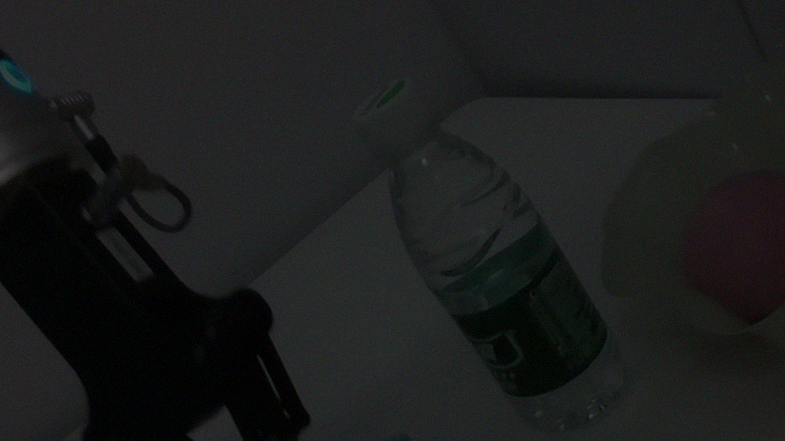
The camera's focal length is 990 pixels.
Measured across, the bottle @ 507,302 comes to 2 inches.
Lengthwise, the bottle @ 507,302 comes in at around 7 inches.
